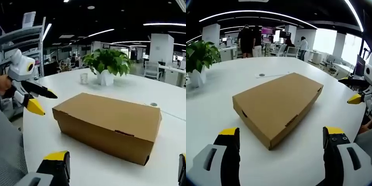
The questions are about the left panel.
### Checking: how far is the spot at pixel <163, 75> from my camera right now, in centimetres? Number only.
282.7

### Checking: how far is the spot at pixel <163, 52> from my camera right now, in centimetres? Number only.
420.0

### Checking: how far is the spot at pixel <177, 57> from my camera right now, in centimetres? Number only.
452.5

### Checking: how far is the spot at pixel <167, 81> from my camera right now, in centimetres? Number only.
253.2

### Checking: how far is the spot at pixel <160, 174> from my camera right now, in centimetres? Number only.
14.9

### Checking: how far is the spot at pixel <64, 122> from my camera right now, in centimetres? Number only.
31.0

